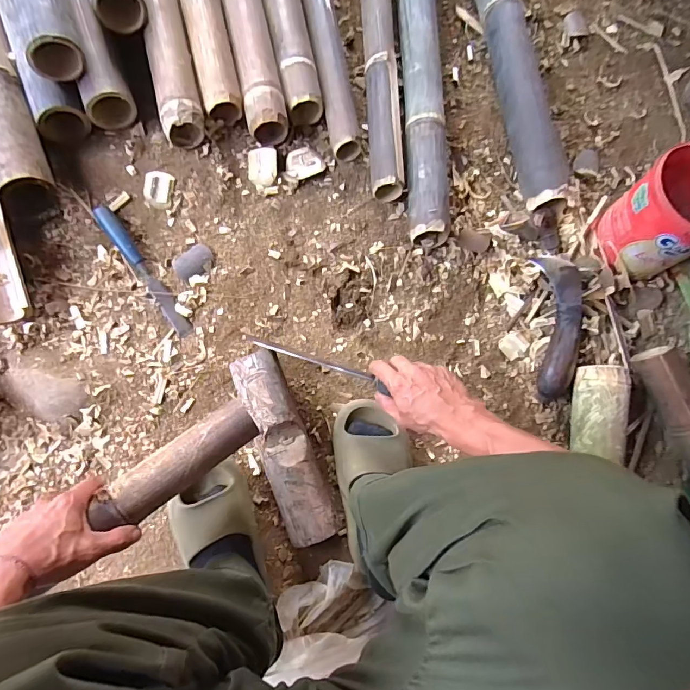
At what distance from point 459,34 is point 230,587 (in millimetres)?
958

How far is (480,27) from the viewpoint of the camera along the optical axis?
84.3cm

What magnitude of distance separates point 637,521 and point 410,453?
47.4 centimetres

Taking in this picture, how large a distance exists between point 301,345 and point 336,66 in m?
0.44

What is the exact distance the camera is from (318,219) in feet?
2.37

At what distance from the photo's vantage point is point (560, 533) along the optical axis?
17.9 centimetres

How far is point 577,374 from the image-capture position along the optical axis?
2.199 feet

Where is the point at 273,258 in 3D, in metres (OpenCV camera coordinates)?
(-0.115, -0.129, 0.697)

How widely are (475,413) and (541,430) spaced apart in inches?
10.96

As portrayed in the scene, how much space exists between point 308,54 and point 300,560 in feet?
2.55

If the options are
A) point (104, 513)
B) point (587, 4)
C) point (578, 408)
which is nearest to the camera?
point (104, 513)

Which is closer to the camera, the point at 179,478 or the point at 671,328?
the point at 179,478

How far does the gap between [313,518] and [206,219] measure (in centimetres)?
48.3

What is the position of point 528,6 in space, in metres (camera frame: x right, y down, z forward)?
(0.330, -0.604, 0.886)

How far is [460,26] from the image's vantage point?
0.85 m

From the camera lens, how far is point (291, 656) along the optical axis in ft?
1.74

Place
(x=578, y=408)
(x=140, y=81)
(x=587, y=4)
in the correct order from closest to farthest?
(x=578, y=408) → (x=140, y=81) → (x=587, y=4)

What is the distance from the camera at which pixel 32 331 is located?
2.041 ft

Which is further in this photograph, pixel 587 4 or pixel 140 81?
pixel 587 4

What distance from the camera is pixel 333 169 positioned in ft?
2.44

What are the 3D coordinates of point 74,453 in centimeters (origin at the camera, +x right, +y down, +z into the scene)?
(-38.8, 15.8, 59.0)

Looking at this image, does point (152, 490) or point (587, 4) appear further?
point (587, 4)

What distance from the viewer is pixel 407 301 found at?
0.71 m
